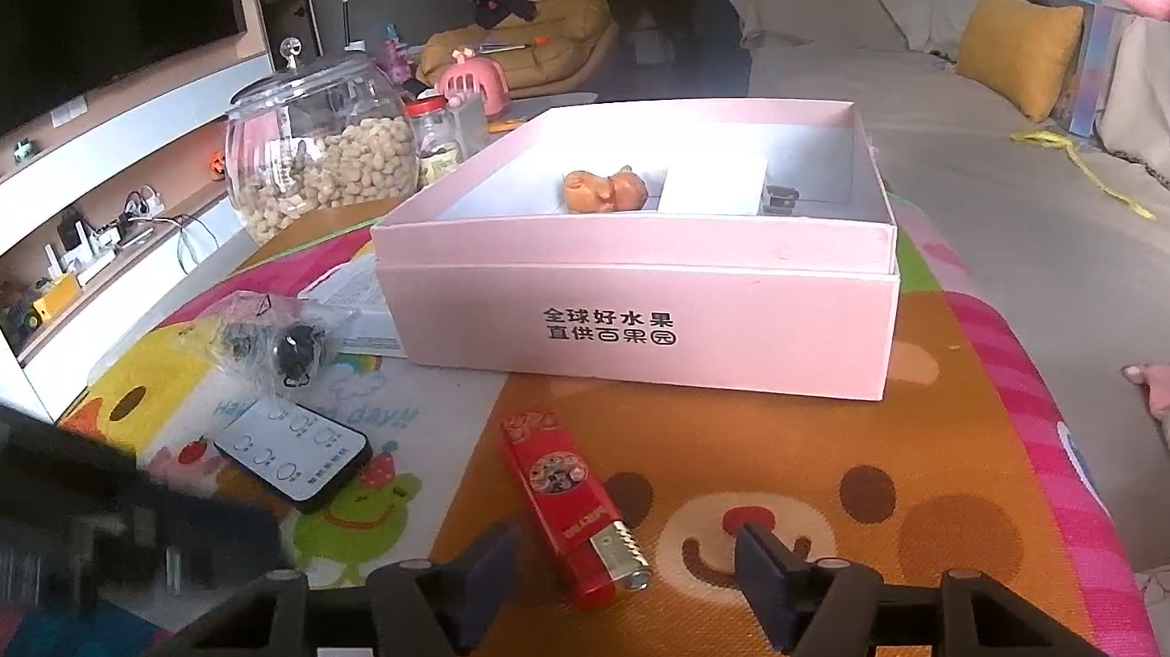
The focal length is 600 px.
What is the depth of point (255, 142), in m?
0.628
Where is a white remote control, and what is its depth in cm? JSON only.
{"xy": [298, 452], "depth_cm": 22.2}
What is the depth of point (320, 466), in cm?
21.2
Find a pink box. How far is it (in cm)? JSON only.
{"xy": [491, 274], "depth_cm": 22.0}
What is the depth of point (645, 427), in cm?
21.5
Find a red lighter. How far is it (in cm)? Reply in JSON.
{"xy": [598, 557], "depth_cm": 16.0}
